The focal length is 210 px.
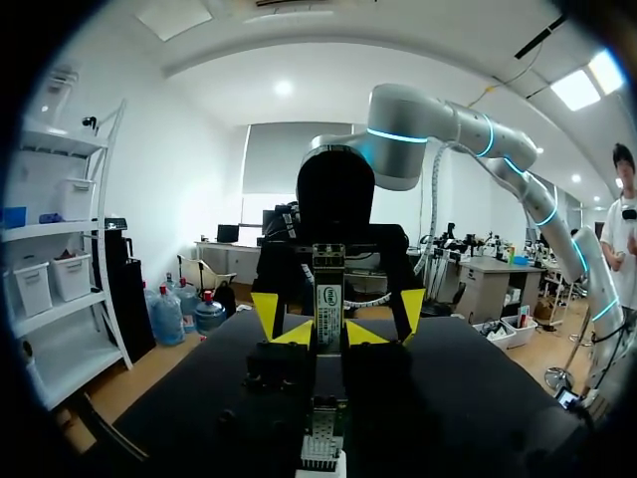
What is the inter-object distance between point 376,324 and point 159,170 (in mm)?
2308

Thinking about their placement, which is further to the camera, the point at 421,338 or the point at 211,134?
the point at 211,134

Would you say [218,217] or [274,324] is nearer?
[274,324]

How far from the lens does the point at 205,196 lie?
7.992 feet

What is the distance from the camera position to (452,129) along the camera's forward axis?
0.262 metres

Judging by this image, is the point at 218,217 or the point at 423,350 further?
the point at 218,217

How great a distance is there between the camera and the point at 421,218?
282.8 centimetres

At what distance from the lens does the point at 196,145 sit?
205.3 centimetres

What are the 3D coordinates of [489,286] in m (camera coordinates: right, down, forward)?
(1.424, 0.379, 1.426)

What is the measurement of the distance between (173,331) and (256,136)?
112.73 inches

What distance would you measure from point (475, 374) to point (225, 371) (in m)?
0.469

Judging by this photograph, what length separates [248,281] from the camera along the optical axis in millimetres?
3024

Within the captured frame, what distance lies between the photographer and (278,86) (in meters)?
1.806

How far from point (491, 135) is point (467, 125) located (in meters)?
0.073

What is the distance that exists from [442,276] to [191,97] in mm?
3674

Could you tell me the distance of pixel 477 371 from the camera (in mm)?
276

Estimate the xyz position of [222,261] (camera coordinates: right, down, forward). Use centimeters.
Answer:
(-166.0, 28.1, 297.9)

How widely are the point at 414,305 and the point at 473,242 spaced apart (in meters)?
2.112

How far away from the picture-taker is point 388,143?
0.275 metres

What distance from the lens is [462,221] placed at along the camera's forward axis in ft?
8.728

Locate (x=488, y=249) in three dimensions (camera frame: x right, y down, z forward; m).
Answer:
(2.245, 0.084, 2.318)

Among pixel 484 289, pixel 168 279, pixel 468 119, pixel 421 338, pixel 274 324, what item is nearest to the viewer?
pixel 274 324

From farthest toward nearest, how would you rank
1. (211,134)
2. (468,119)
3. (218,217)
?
(218,217) → (211,134) → (468,119)
